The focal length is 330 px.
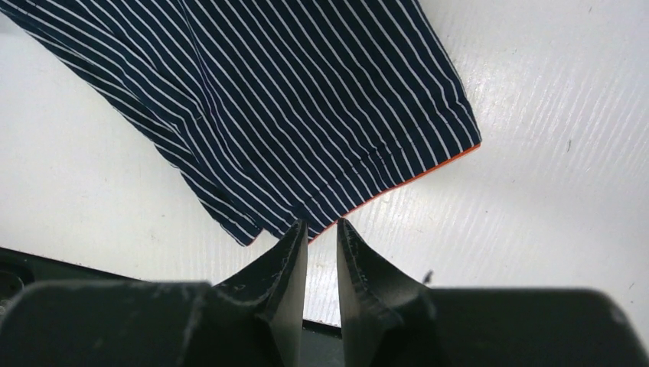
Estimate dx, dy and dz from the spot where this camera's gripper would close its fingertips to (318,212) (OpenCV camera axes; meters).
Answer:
(-0.003, -0.001, 0.062)

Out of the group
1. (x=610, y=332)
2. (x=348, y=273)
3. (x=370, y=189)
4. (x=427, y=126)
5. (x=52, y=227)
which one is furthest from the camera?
(x=52, y=227)

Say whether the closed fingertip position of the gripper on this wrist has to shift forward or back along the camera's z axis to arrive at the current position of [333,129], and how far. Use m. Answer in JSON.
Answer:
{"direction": "forward", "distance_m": 0.043}

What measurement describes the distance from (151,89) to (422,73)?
0.16 m

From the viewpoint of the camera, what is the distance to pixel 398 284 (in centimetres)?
7.7

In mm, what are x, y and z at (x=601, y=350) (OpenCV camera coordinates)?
(25, 15, 30)

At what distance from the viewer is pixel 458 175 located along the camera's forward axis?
0.20 m

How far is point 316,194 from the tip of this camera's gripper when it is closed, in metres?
0.06

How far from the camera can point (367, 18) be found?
0.17 metres

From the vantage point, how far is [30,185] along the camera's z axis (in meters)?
0.24

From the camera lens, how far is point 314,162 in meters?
0.20

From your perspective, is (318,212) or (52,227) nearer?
(318,212)

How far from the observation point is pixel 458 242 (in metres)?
0.22

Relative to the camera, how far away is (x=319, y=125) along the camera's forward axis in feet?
0.63

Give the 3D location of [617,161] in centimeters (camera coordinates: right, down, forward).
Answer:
(16.6, -1.4, 18.6)

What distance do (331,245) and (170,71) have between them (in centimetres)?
14.9

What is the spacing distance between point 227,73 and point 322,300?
0.556ft

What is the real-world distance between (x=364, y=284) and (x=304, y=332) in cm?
20.7

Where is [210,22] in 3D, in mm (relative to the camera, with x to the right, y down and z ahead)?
(-63, -90, 180)

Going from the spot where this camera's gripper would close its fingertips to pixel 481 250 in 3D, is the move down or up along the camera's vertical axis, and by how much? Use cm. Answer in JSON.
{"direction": "down", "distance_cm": 2.4}

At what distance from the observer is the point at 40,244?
26.1 cm

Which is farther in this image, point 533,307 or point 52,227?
point 52,227

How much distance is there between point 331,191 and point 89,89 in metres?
0.17

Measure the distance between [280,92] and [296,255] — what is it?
117 mm

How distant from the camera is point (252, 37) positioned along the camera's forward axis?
18.1 centimetres

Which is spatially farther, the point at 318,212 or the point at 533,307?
the point at 318,212

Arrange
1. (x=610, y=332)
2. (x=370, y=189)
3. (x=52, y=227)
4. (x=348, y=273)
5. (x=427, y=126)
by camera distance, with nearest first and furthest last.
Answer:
1. (x=610, y=332)
2. (x=348, y=273)
3. (x=427, y=126)
4. (x=370, y=189)
5. (x=52, y=227)
